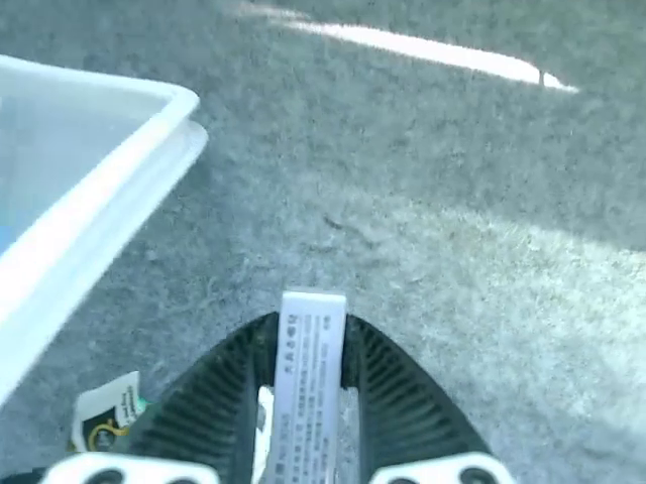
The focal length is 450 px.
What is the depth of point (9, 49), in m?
0.238
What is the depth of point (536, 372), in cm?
20.9
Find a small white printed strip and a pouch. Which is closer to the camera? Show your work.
Small white printed strip: at (308, 383), depth ≈ 11.8 cm
Pouch: at (105, 415), depth ≈ 21.7 cm
Comparison: 11.8 < 21.7
Closer to the camera: small white printed strip
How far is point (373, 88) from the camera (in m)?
0.226
